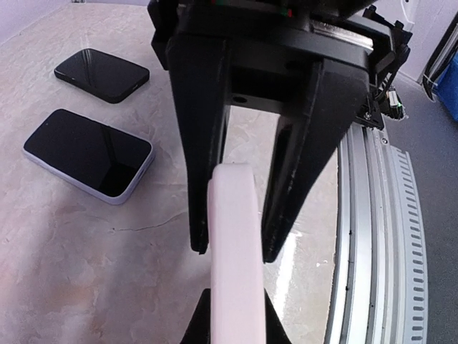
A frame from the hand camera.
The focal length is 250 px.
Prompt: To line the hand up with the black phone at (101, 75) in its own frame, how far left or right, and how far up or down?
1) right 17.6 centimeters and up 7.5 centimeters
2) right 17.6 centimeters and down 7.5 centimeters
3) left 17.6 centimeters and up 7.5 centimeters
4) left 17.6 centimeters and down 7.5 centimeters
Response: 3) left 17.6 centimeters and up 7.5 centimeters

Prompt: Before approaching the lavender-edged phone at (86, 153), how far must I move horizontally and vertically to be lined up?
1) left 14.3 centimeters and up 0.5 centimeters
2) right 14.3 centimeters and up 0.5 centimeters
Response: 1) left 14.3 centimeters and up 0.5 centimeters

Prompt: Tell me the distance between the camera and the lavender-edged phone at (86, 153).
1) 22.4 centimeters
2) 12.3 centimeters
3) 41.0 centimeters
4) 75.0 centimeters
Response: 1) 22.4 centimeters

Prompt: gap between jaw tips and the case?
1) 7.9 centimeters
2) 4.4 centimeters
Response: 2) 4.4 centimeters

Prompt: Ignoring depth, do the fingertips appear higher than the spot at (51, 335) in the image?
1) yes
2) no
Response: 1) yes

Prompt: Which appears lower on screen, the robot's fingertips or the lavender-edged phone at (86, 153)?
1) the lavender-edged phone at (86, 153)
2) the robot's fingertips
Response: 2) the robot's fingertips

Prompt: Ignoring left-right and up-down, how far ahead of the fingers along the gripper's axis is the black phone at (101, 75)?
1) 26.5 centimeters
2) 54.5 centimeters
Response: 1) 26.5 centimeters

